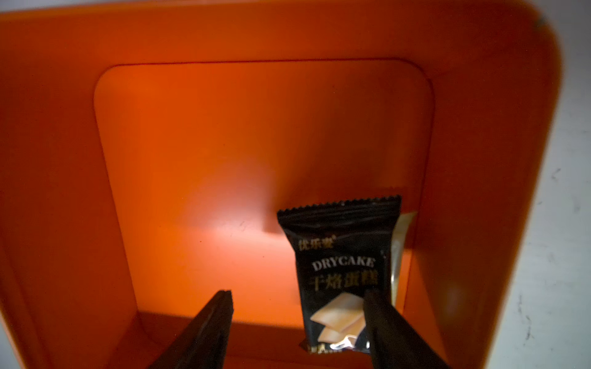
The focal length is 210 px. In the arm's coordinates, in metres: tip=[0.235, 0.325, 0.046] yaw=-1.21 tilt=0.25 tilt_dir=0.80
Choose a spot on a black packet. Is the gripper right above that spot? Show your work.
Black packet: pixel (339, 235)
Where the gripper would land: (302, 264)
Error right in the image ≈ 0.021 m
Error up in the image ≈ 0.018 m
Image right, in the arm's axes = (cos(yaw), sin(yaw)) = (cos(-1.21), sin(-1.21)) = (0.353, -0.936)
Image up, in the arm's axes = (-sin(yaw), cos(yaw)) = (0.936, 0.353)
Move = error right × image right + error up × image up = 0.021 × (0.353, -0.936) + 0.018 × (0.936, 0.353) = (0.024, -0.013) m
Target = tip + move = (0.235, 0.325) + (0.024, -0.013) = (0.259, 0.312) m
Length of the move = √(0.024² + (-0.013)²) = 0.027 m
Lined up (within 0.02 m)? 0.027 ≥ 0.02, so no
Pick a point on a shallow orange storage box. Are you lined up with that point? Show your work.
Shallow orange storage box: pixel (187, 117)
Where the gripper would land: (302, 264)
Error right in the image ≈ -0.064 m
Error up in the image ≈ 0.077 m
Image right, in the arm's axes = (cos(yaw), sin(yaw)) = (cos(-1.21), sin(-1.21)) = (0.353, -0.936)
Image up, in the arm's axes = (-sin(yaw), cos(yaw)) = (0.936, 0.353)
Move = error right × image right + error up × image up = -0.064 × (0.353, -0.936) + 0.077 × (0.936, 0.353) = (0.049, 0.087) m
Target = tip + move = (0.235, 0.325) + (0.049, 0.087) = (0.284, 0.412) m
Length of the move = √(0.049² + 0.087²) = 0.100 m
Lined up (within 0.02 m)? 0.100 ≥ 0.02, so no
